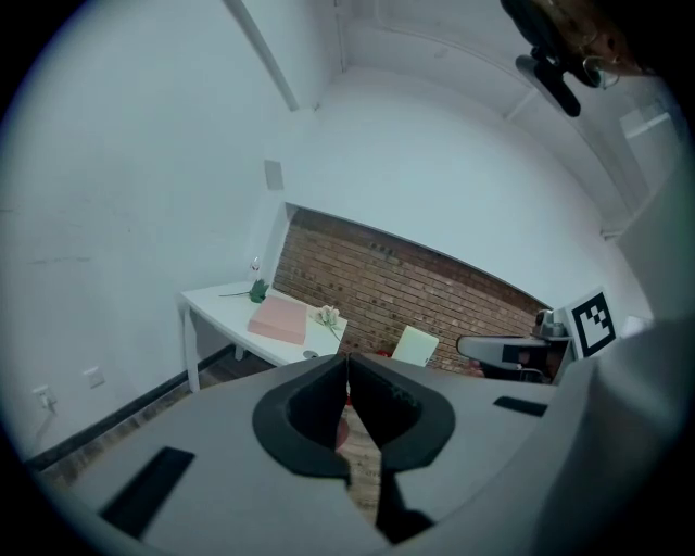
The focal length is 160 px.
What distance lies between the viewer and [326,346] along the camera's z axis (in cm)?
72.6

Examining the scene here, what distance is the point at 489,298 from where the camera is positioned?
119.9 centimetres

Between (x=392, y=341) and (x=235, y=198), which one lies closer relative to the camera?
(x=235, y=198)

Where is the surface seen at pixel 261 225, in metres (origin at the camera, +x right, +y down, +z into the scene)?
(-0.660, -0.387, 1.149)

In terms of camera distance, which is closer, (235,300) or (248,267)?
(235,300)

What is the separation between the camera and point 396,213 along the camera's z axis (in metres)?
1.090

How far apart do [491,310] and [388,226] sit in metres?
1.218

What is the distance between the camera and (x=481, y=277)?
1.199 m

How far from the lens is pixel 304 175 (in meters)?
1.137

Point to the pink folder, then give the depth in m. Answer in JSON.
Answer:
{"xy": [279, 318], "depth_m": 0.706}

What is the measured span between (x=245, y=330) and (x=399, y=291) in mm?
1079

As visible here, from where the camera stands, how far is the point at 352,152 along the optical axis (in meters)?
1.092

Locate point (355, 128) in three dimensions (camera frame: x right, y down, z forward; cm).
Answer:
(6.6, -119.9, 107.6)

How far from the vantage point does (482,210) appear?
1.008 meters

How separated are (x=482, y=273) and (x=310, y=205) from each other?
1534 millimetres

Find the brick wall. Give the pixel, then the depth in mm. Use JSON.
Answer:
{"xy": [434, 293], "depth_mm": 1252}

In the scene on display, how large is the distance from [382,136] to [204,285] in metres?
1.656

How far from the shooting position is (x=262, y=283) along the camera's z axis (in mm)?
919

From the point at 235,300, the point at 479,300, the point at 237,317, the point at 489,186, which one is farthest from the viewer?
the point at 479,300
